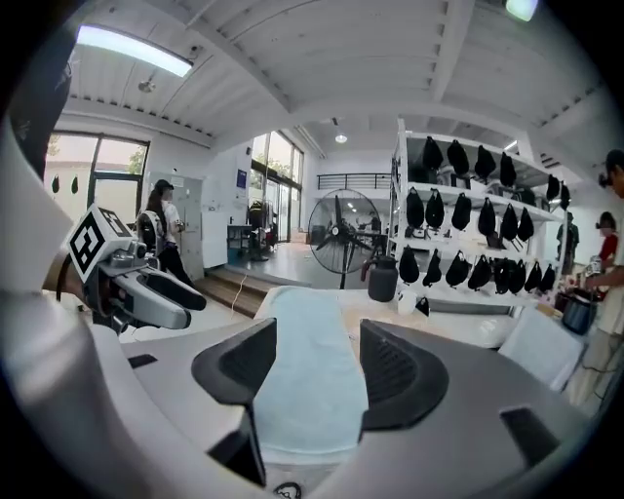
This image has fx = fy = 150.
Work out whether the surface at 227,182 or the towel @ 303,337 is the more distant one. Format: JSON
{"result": "surface at 227,182"}
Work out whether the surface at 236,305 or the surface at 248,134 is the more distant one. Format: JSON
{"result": "surface at 248,134"}
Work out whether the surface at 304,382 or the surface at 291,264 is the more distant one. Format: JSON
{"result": "surface at 291,264"}
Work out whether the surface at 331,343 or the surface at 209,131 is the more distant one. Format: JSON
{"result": "surface at 209,131"}
